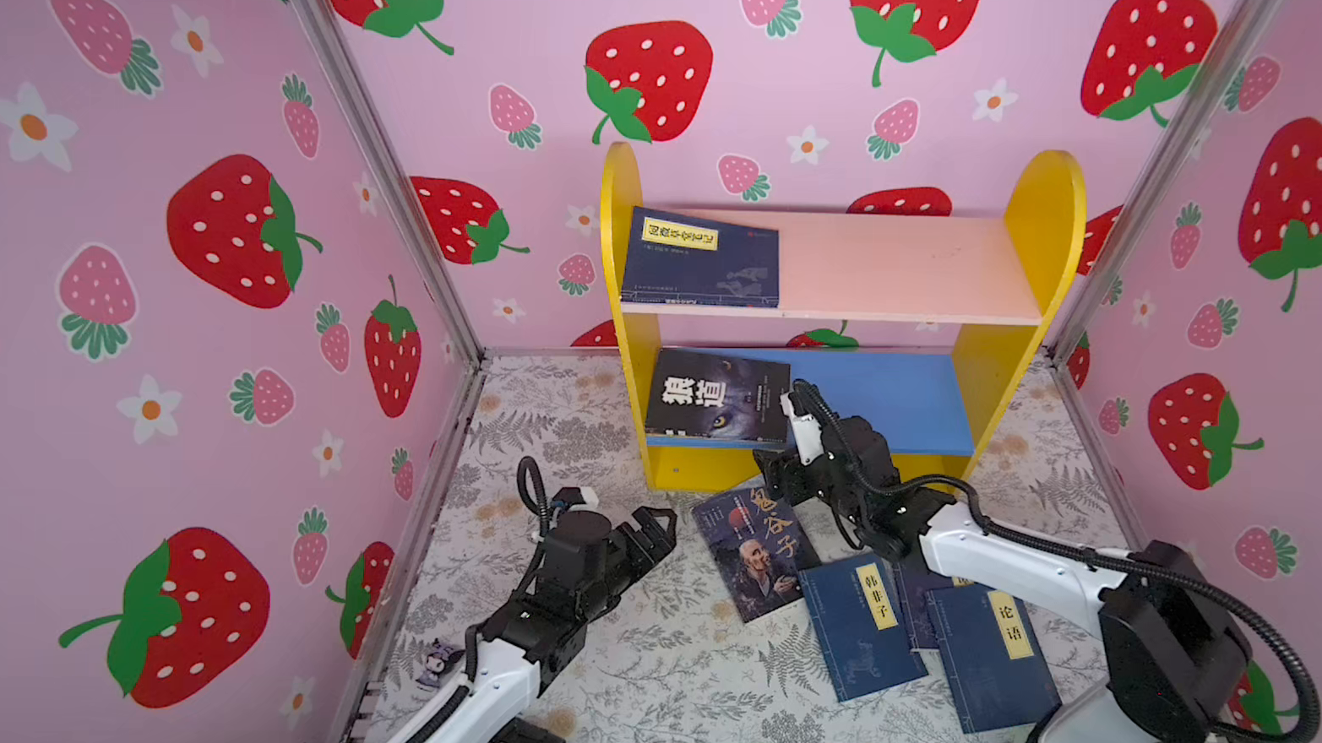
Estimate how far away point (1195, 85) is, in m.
0.880
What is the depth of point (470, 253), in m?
1.096
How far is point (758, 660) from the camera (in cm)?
86.1
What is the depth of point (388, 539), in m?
1.009
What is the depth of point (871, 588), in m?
0.905
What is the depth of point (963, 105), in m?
0.921
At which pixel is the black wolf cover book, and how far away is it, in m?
(692, 395), 0.941 m
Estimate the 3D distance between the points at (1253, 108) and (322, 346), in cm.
128.6
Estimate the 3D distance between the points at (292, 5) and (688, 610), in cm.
94.7
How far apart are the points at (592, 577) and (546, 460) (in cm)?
47.1
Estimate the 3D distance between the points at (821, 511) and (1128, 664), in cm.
57.3
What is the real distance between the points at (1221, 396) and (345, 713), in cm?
130.5
